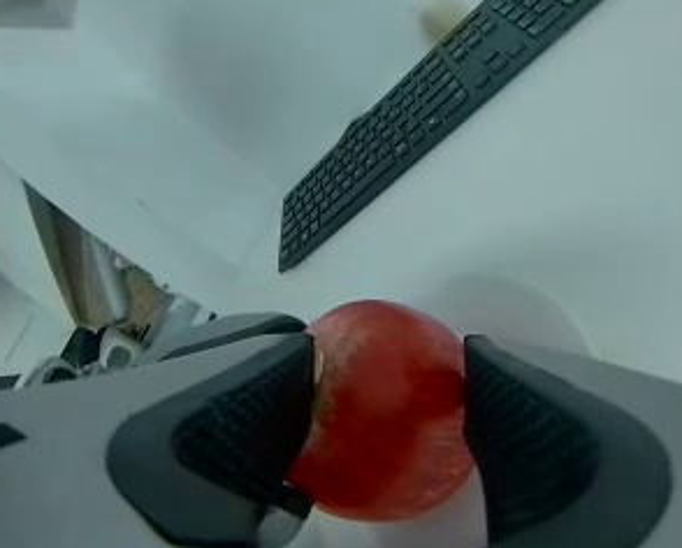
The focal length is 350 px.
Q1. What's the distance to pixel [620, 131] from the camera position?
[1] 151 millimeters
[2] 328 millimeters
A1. [1]

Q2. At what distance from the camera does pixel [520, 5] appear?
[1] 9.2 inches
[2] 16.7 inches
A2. [1]

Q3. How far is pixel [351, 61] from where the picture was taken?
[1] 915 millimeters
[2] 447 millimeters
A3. [2]

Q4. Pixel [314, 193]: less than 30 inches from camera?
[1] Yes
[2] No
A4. [1]

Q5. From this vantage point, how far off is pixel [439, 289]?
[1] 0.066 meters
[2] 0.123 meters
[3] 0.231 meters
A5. [3]

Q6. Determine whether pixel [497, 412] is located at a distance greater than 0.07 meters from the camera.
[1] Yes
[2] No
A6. [1]

